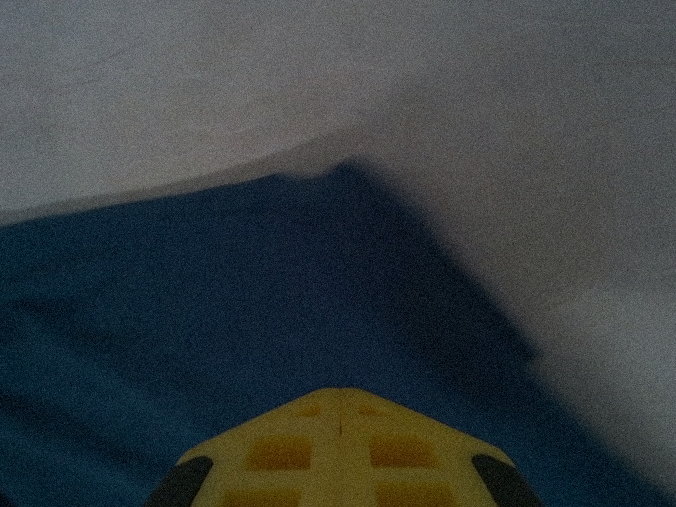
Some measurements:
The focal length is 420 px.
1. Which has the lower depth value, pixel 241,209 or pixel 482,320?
That would be pixel 482,320.
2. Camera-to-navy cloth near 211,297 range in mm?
Looks like 159 millimetres.
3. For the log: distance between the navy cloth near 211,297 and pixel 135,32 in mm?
roughly 106 millimetres
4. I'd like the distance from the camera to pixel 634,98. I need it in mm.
About 96 millimetres.
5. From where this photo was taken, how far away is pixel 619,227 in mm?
Looks like 101 millimetres.
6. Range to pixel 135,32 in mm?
Around 158 millimetres.
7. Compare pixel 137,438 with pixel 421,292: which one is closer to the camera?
It's pixel 421,292.
